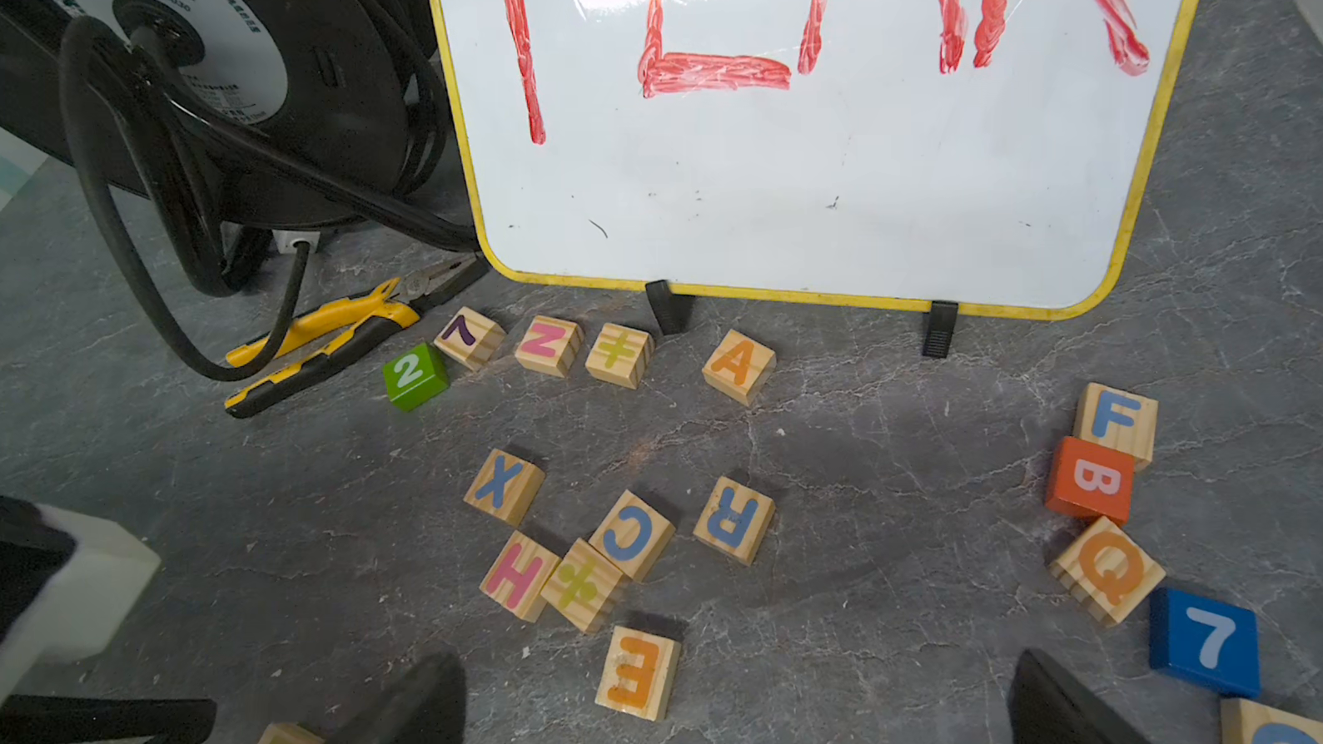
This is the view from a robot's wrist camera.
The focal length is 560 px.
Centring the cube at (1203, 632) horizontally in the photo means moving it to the left.
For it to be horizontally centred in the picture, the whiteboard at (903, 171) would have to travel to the left.
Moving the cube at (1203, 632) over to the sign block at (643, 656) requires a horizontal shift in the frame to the left.
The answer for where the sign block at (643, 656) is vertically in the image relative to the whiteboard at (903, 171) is down.
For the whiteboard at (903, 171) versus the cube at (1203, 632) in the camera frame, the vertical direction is up.
